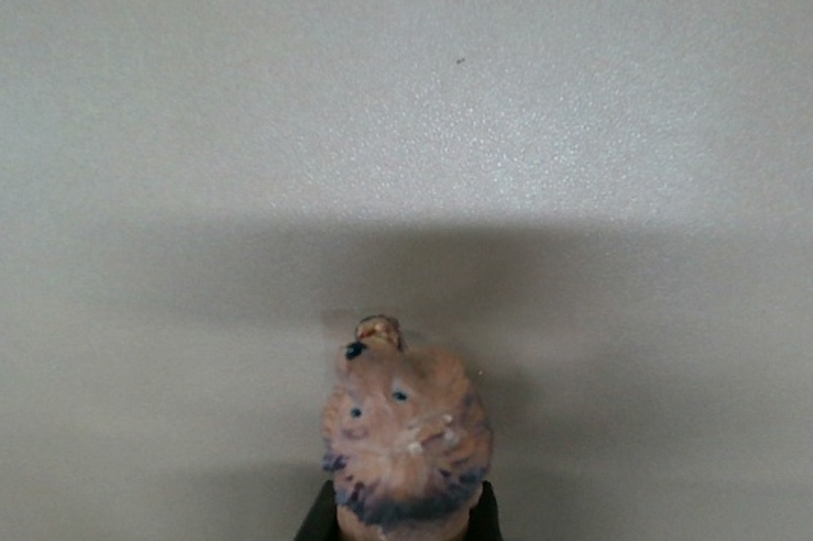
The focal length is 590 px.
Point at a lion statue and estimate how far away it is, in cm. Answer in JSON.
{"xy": [404, 456], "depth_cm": 10.2}
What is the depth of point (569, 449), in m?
0.17
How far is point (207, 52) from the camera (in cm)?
15.9
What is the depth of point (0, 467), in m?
0.18
